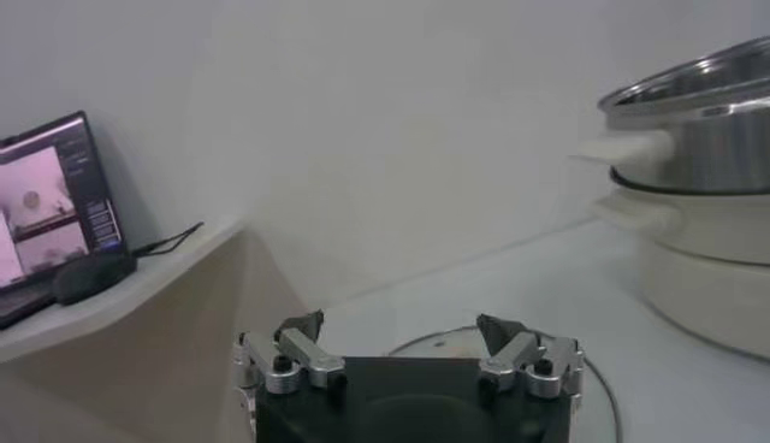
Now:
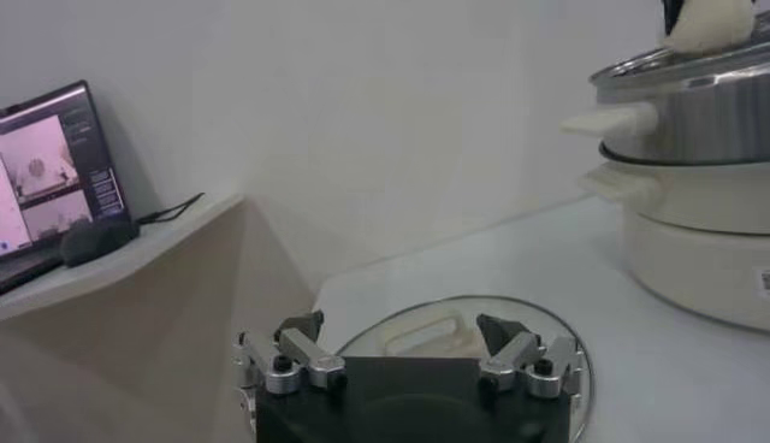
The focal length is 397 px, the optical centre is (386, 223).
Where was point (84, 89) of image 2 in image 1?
[82, 120]
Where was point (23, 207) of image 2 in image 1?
[16, 240]
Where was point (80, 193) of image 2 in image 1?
[75, 225]
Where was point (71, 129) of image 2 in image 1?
[68, 160]
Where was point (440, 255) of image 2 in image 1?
[446, 281]
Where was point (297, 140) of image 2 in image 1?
[298, 167]
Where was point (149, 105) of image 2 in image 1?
[147, 134]
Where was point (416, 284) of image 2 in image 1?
[423, 313]
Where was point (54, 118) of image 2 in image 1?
[51, 149]
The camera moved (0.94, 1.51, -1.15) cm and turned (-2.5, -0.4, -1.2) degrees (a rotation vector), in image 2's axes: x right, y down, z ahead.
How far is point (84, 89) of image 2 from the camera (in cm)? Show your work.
Match in image 1: (82, 120)
Lens distortion: small
Without the rotation = (82, 120) rotated by (2.5, 0.4, 1.2) degrees = (85, 95)
Shift in y = 95 - 89 = 6 px, too small to triangulate
Depth ≈ 63.6 cm
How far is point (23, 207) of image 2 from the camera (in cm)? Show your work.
Match in image 1: (16, 240)
Lens distortion: small
Without the rotation = (16, 240) rotated by (2.5, 0.4, 1.2) degrees = (21, 215)
Shift in y = 215 - 207 = 8 px, too small to triangulate
Depth ≈ 66.6 cm
